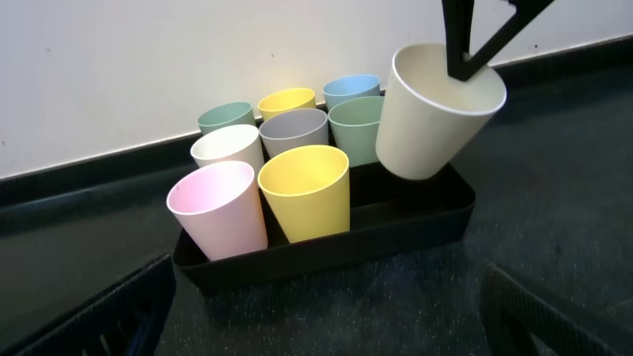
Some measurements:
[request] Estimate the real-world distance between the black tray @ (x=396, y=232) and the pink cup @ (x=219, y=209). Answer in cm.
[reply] 14.4 centimetres
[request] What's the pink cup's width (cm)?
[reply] 6.7 centimetres
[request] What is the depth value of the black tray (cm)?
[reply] 26.5 centimetres
